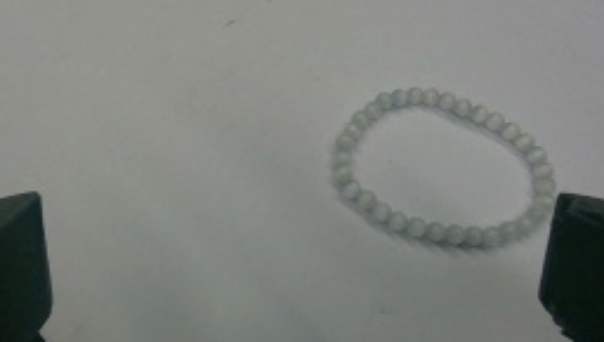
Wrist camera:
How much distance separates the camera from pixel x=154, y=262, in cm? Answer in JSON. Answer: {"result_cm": 15.3}
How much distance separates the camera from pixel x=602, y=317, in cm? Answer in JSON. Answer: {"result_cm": 8.5}
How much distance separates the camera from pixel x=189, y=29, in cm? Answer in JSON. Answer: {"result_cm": 19.7}
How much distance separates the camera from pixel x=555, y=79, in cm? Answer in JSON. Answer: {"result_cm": 19.7}
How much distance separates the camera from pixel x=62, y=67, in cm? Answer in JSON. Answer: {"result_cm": 18.4}
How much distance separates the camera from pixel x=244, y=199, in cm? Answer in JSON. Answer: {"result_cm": 16.6}
